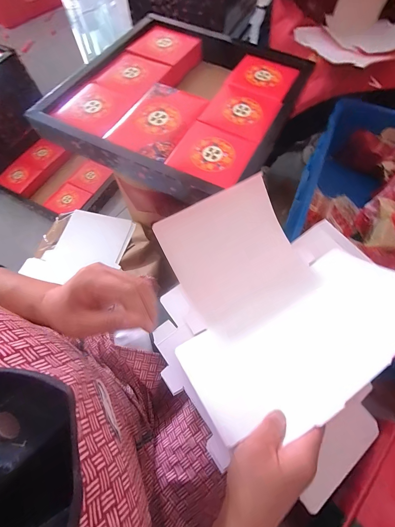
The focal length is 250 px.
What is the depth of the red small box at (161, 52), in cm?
60.5
